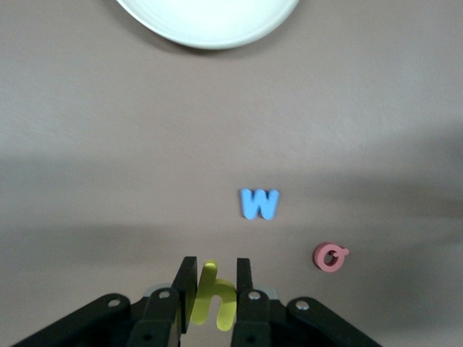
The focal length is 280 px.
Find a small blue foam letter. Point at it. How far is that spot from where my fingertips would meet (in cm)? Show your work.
Where the fingertips would meet: at (216, 282), depth ≈ 16.4 cm
Small blue foam letter: at (256, 202), depth ≈ 29.2 cm
Forward = object depth − fingertip depth = 29.2 − 16.4 = 12.8 cm
Right of the fingertips ≈ 3.4 cm
Down from the fingertips ≈ -3.5 cm
Total distance = √(forward² + right² + down²) = √(12.8² + 3.4² + (-3.5)²) = 13.7 cm
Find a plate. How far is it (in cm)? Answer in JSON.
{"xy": [206, 24], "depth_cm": 26.5}
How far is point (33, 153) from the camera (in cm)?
25.9
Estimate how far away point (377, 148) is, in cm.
32.0
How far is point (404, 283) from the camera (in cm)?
34.1
